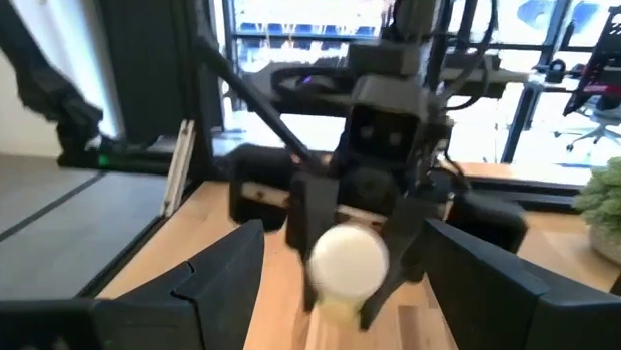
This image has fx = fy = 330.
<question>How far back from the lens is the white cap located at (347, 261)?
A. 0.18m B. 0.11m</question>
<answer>B</answer>
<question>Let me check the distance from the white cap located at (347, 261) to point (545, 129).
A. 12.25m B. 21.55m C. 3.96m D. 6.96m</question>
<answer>C</answer>
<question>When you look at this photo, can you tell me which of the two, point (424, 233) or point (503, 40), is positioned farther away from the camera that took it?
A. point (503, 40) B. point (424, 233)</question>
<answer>A</answer>
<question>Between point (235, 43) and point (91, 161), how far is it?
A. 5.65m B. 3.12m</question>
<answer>B</answer>
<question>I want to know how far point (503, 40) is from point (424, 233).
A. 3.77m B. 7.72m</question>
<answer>A</answer>
